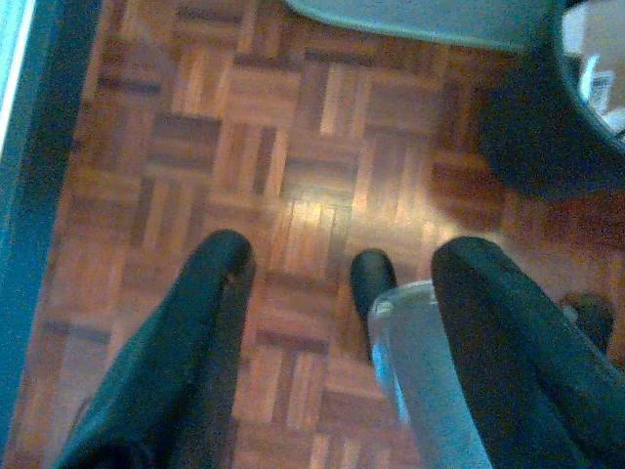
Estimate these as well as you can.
**For this image, determine the depth of the spot at (309, 451).
[a] 30.2 centimetres
[b] 14.2 centimetres
[c] 64.6 centimetres**
c

**Is the spot at (584, 349) nearer the camera than the spot at (323, 428) is?
[a] No
[b] Yes**
b

**Estimate the camera's range to the spot at (187, 157).
[a] 69.6 centimetres
[b] 45.3 centimetres**
a

**i need the depth for the spot at (600, 258)
[a] 109.9 centimetres
[b] 64.9 centimetres**
b

**From where this photo was taken, how far away is the spot at (214, 184)?
[a] 135.8 centimetres
[b] 68.8 centimetres**
b

